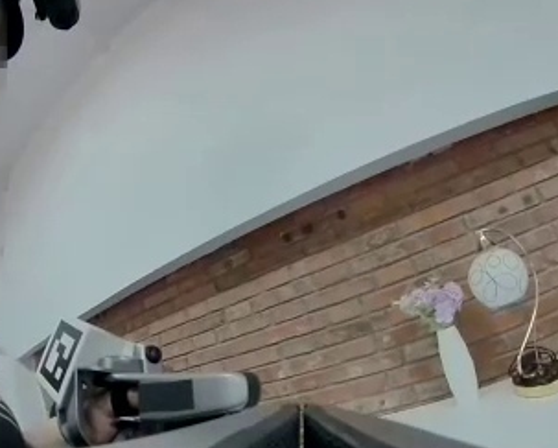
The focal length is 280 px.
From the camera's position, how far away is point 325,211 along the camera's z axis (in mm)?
902

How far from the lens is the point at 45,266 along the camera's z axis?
1.475 m

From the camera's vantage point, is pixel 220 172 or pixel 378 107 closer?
pixel 378 107

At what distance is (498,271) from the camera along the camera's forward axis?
477mm

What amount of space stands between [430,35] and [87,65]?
2222 millimetres

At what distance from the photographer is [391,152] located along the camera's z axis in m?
0.707

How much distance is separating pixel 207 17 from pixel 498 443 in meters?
1.835

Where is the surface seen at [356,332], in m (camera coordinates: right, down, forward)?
(0.233, 0.324, 0.772)

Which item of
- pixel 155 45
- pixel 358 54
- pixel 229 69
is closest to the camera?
pixel 358 54

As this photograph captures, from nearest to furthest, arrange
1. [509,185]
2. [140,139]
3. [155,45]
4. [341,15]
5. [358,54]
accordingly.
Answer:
[509,185] → [358,54] → [341,15] → [140,139] → [155,45]

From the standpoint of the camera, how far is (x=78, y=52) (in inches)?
65.15

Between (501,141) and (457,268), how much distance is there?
42.4 centimetres

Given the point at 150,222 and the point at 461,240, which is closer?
the point at 461,240

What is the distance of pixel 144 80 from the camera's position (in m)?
1.312

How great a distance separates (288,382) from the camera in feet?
2.715

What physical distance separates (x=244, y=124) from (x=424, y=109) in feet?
1.861

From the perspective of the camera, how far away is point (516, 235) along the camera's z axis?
0.634 meters

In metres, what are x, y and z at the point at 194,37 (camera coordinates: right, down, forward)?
(-0.404, -0.890, 1.214)

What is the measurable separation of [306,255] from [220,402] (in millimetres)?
753

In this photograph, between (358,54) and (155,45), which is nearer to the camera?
(358,54)

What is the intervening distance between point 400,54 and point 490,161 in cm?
42.1

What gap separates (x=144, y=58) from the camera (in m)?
1.378

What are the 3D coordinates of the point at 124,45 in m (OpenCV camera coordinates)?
(-0.980, -1.159, 1.555)
